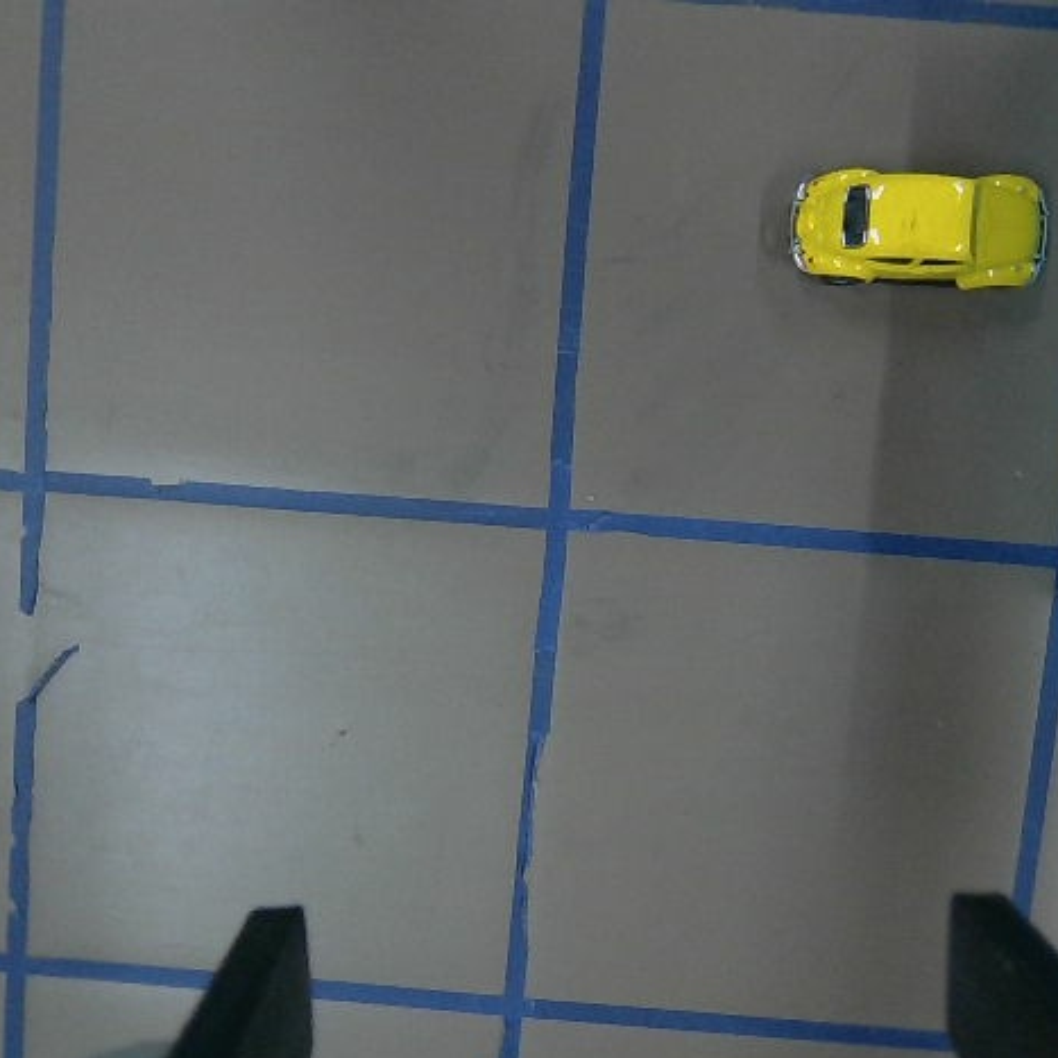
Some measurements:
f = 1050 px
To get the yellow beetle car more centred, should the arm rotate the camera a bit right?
yes
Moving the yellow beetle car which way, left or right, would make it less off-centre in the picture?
left
